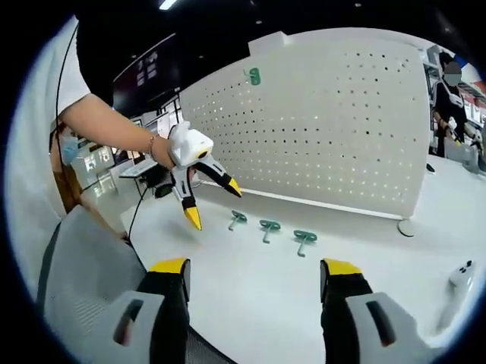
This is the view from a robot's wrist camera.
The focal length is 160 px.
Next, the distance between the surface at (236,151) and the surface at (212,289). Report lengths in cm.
approx 35.6 centimetres
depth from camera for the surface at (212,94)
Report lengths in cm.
The depth is 40.6 centimetres.
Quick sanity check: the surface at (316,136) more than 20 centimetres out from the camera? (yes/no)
yes
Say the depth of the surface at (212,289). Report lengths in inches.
Around 8.0 inches.
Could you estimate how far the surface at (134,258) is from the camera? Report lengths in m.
Somewhere near 0.273 metres.
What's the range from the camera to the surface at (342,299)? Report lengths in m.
Maybe 0.052 metres.
